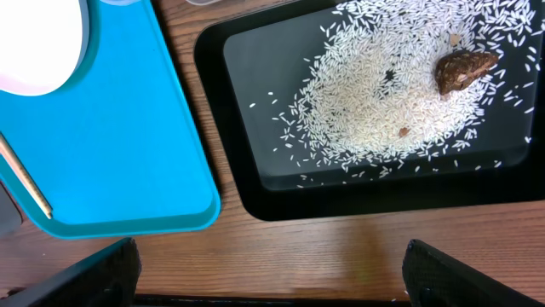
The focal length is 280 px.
<question>How far to go forward till I'm level with the black tray at (x=410, y=191)?</question>
<answer>Approximately 6.1 inches.</answer>
<question>From the jaws, how far left or right is the black tray at (x=410, y=191)?</question>
<answer>Right by 5.3 inches.</answer>
